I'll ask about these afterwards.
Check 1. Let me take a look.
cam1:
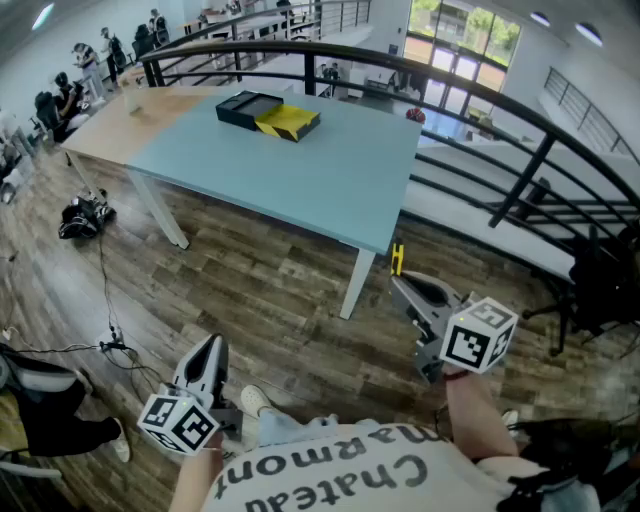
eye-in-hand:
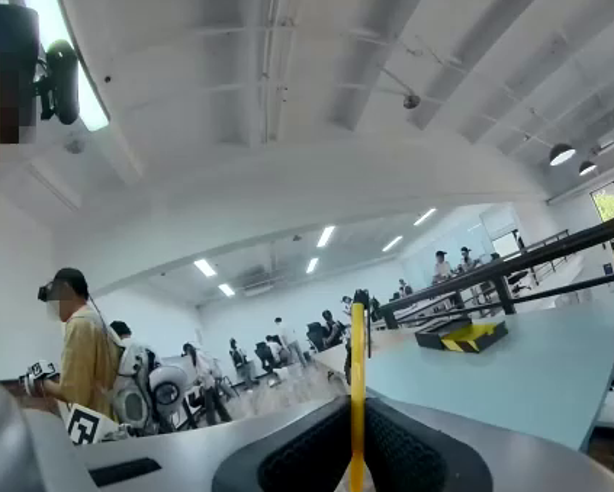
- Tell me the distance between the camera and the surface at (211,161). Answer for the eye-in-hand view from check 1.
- 2.66 m.
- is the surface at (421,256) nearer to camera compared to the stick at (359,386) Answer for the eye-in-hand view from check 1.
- No.
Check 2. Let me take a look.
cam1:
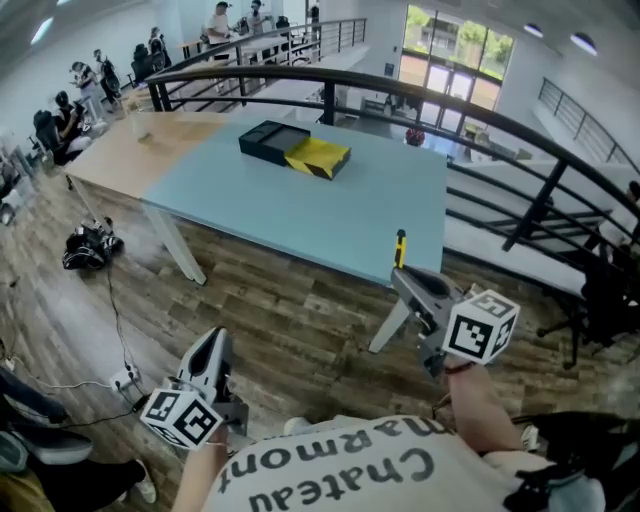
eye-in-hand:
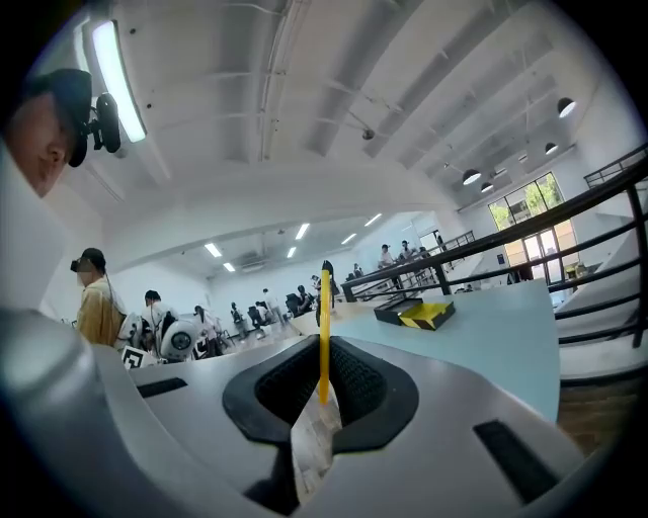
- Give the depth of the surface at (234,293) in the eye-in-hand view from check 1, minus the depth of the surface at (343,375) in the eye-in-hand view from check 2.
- 5.91 m.
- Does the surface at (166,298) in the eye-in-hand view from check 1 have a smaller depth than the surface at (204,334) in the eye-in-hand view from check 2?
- No.
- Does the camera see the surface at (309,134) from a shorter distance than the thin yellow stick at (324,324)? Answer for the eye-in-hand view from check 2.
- No.
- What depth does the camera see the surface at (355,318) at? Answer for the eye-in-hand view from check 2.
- 1.19 m.
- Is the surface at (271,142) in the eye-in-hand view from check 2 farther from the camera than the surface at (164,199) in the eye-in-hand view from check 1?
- No.
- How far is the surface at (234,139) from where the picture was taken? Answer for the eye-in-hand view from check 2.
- 1.76 m.
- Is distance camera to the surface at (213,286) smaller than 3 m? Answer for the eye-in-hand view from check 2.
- No.
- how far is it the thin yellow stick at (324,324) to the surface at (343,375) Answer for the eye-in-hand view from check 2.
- 0.04 m.
